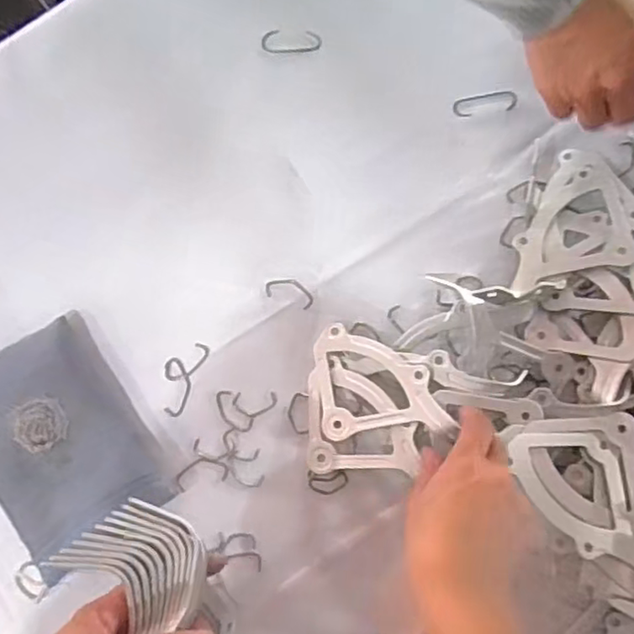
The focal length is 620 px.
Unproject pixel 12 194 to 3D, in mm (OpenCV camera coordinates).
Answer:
(-255, -102, 515)

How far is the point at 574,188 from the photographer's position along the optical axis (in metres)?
0.50

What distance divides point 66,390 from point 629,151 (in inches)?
19.18

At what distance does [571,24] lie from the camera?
0.38 m

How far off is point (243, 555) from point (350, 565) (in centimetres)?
8.1

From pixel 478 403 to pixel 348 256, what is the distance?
153 millimetres

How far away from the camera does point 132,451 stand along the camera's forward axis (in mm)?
468

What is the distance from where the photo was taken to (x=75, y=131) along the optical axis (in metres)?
0.53

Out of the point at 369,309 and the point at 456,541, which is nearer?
the point at 456,541

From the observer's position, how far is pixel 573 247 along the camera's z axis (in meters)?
0.48

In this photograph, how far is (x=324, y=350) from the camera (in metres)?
0.48

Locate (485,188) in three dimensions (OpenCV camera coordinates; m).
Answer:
(0.139, -0.106, 0.507)

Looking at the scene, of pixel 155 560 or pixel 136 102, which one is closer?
pixel 155 560

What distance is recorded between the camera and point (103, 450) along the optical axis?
0.46 m

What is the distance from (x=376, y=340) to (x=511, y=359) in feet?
0.36

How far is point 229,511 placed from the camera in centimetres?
47.5

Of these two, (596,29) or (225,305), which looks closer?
(596,29)

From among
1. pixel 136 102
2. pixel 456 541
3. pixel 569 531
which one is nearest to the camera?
pixel 456 541

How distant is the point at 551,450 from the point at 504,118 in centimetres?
27.1

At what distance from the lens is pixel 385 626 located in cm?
46.3

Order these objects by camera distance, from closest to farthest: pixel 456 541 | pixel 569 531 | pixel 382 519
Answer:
pixel 456 541 < pixel 569 531 < pixel 382 519

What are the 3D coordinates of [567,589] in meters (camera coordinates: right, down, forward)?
(0.187, 0.203, 0.458)

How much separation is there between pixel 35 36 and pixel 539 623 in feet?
2.06
